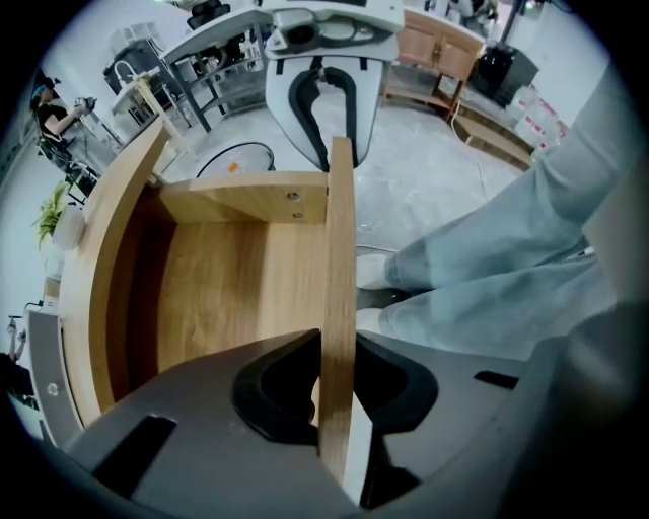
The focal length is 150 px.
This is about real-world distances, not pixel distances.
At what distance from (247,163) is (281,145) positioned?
46.9 cm

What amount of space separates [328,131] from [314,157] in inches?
34.93

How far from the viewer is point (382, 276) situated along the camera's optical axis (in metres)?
0.43

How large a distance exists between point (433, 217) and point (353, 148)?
60.1cm

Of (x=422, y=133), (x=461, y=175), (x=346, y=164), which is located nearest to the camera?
(x=346, y=164)

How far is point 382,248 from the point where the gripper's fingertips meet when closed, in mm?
459

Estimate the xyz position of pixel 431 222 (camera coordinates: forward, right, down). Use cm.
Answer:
(54.5, 42.1, -13.9)

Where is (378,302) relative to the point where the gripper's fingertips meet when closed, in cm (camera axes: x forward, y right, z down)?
(36.2, 15.7, 9.7)

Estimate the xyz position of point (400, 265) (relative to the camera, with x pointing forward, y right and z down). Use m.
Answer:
(0.360, 0.180, 0.021)

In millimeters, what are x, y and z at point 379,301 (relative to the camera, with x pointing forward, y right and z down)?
(473, 168, 147)

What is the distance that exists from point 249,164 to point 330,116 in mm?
832

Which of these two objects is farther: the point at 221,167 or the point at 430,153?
the point at 430,153

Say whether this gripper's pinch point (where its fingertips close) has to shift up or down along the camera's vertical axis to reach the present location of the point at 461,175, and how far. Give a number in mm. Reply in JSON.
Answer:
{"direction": "up", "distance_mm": 505}

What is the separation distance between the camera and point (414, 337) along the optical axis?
27.7 centimetres

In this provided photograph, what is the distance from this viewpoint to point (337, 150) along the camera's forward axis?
0.10m

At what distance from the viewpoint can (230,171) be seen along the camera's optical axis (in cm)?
37.3

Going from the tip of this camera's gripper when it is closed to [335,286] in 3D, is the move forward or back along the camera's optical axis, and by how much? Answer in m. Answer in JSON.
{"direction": "back", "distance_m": 0.025}

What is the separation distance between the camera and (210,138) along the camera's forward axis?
835 mm

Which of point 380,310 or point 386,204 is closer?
point 380,310

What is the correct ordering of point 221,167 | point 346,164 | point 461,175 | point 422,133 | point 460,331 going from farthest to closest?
point 422,133 → point 461,175 → point 221,167 → point 460,331 → point 346,164

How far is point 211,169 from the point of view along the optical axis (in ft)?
1.12

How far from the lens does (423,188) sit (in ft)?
1.95

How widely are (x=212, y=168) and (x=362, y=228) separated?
0.53 meters

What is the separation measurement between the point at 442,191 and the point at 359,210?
17.39 inches

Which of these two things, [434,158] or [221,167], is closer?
[221,167]

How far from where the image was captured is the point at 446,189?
23.38 inches

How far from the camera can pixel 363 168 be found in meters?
0.63
